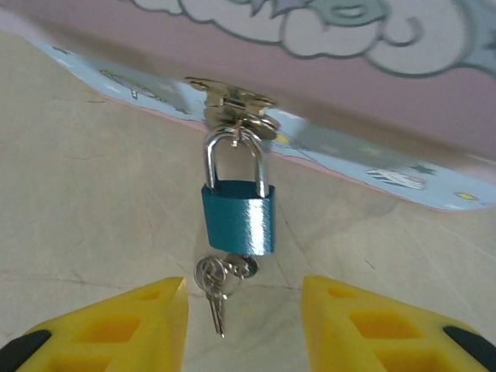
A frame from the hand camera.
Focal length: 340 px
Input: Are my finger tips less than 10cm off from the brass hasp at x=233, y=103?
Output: Yes
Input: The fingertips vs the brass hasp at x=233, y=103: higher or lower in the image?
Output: Lower
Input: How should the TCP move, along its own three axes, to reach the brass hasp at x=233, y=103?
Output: 0.3cm left, 5.0cm up and 1.6cm forward
